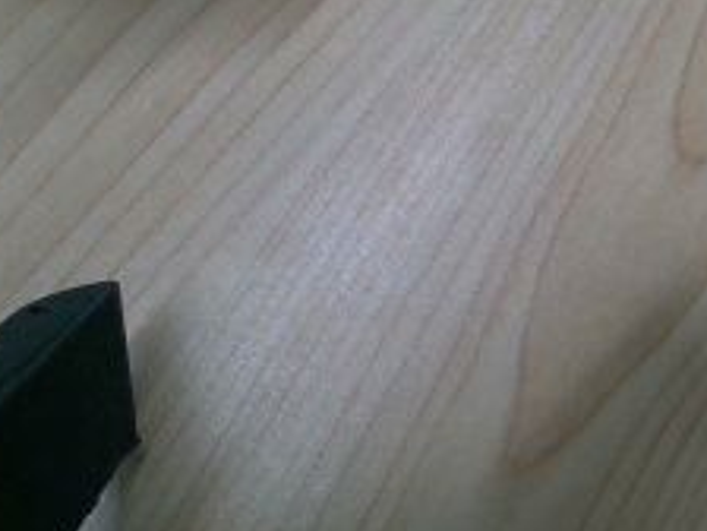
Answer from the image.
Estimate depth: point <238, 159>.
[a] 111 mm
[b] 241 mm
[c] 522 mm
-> [a]
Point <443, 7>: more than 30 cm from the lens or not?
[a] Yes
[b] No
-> [b]
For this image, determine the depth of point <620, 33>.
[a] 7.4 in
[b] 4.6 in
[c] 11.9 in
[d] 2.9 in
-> [b]
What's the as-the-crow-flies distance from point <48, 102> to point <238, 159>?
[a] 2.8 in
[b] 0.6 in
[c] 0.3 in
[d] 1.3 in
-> [d]
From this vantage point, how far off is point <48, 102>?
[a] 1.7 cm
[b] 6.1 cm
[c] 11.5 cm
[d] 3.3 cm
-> [c]
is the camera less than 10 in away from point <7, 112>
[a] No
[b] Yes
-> [b]
